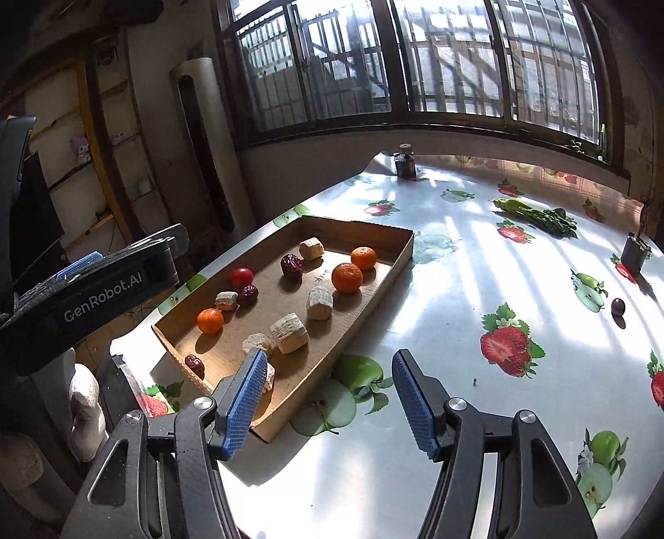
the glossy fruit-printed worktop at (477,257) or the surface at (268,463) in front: The surface at (268,463).
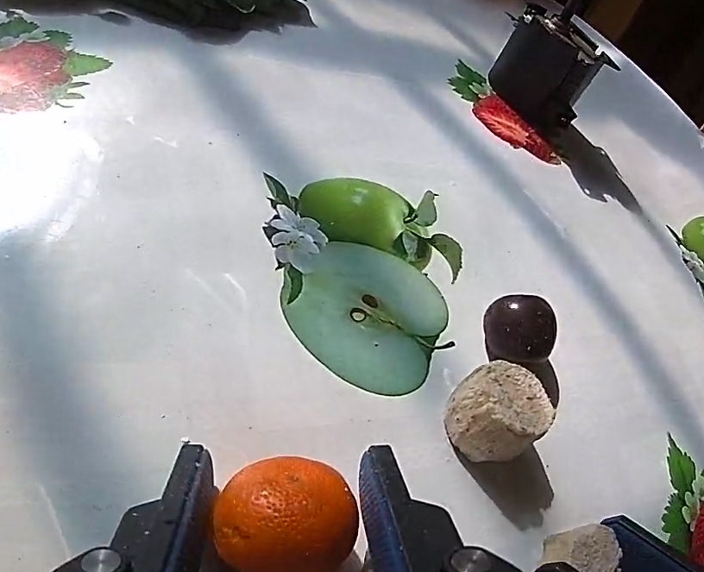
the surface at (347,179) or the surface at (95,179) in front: The surface at (95,179).
